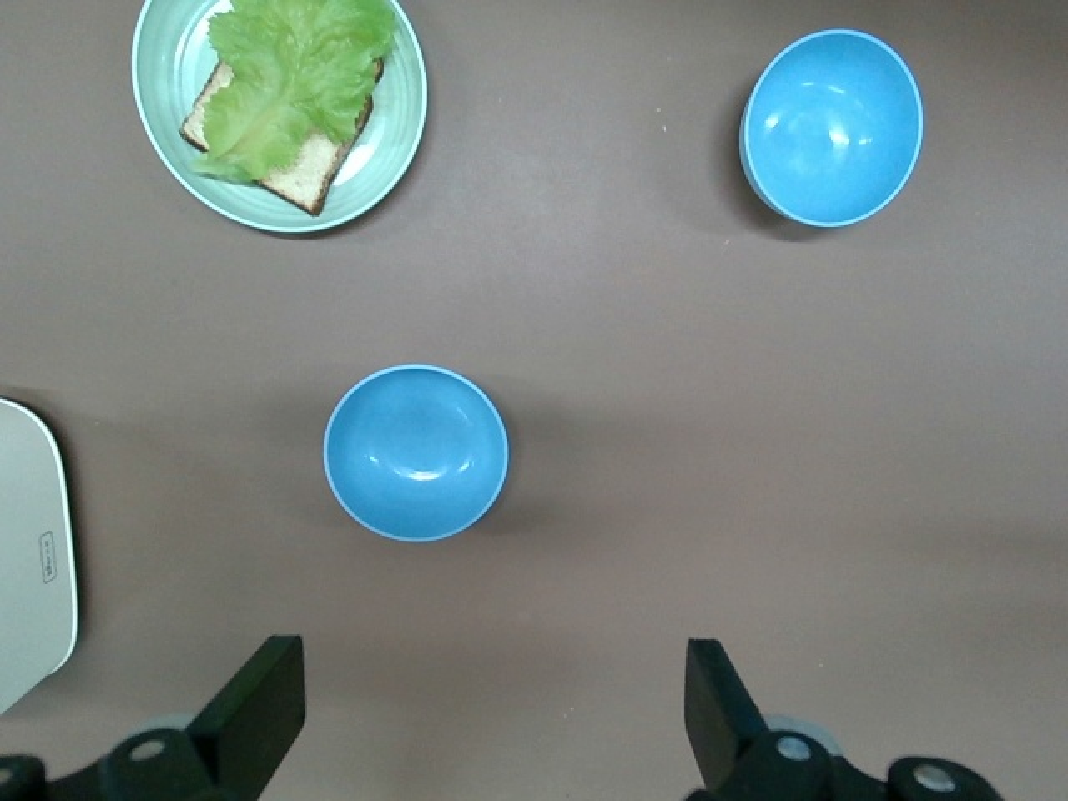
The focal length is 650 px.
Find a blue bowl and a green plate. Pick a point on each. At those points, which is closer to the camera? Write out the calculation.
Blue bowl: pixel (831, 120), depth ≈ 50.3 cm
Green plate: pixel (176, 59), depth ≈ 45.2 cm
Depths: 45.2 < 50.3
Answer: green plate
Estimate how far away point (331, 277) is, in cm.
50.2
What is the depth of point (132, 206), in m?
0.480
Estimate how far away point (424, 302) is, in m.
0.511
